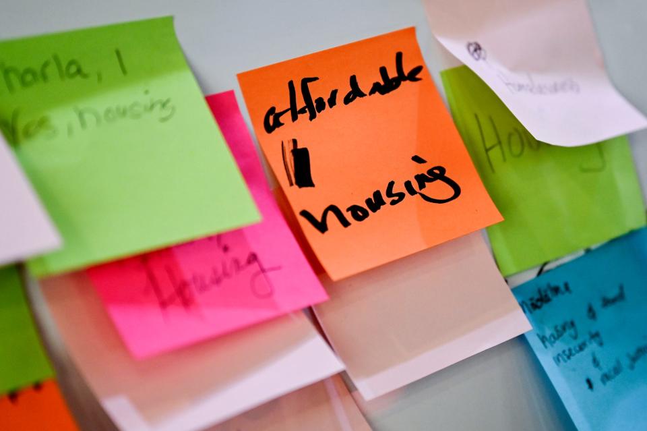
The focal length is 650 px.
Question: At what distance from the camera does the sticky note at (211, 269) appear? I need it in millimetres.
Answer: About 226 millimetres from the camera.

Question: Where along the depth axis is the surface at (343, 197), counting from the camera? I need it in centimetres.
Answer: The surface at (343, 197) sits about 24.8 centimetres away.

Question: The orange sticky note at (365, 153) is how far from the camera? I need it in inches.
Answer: It's about 10.0 inches away.

